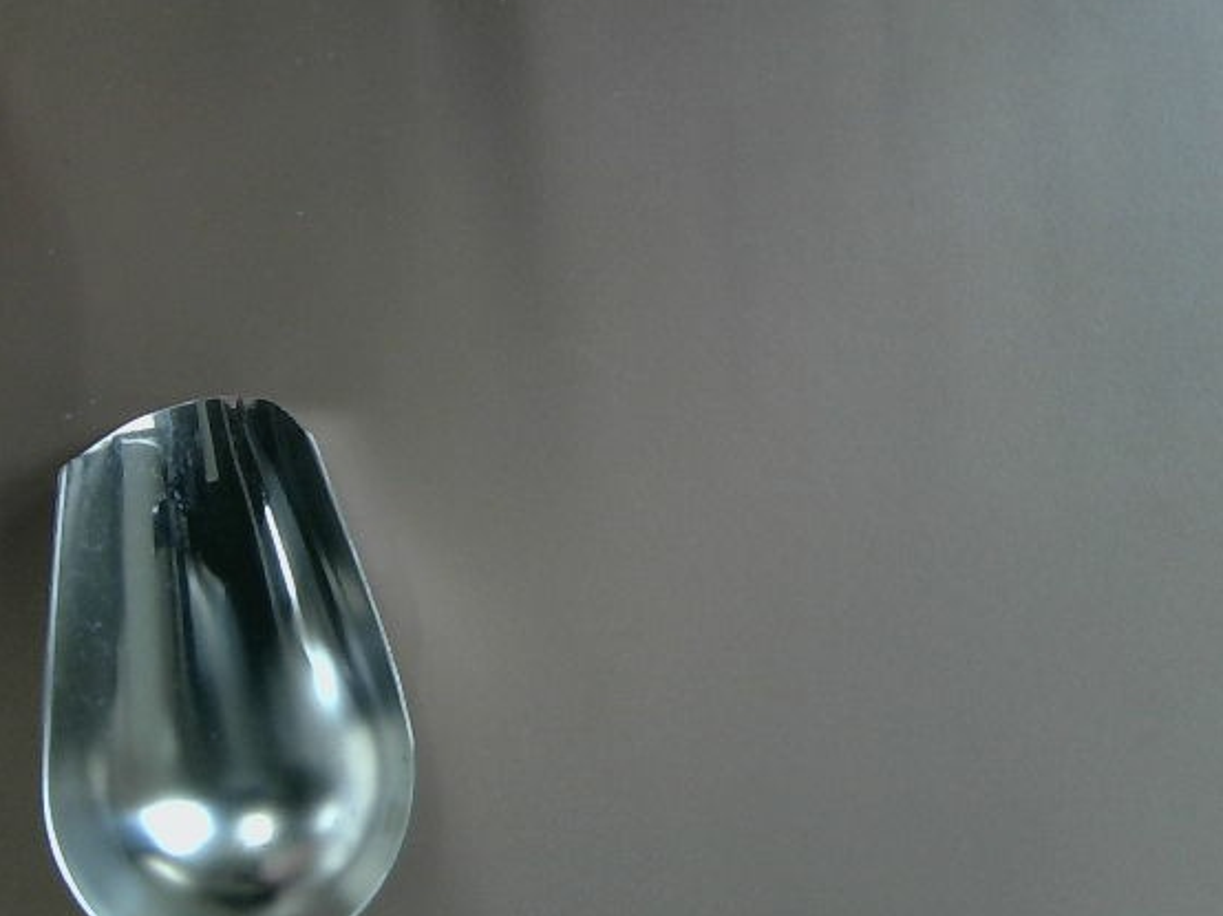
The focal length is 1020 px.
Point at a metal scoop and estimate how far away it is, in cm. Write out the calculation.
Position in the image: (217, 672)
Opposite edges: (45, 667), (394, 667)
Apparent size = 394 - 45 = 349 px
Physical size ≈ 9.2 cm
Distance = focal length × physical size / apparent size = 1020 × 9.2 / 349 = 26.9 cm
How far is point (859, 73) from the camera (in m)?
0.29
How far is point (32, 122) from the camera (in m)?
0.29
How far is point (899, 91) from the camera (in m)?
0.29
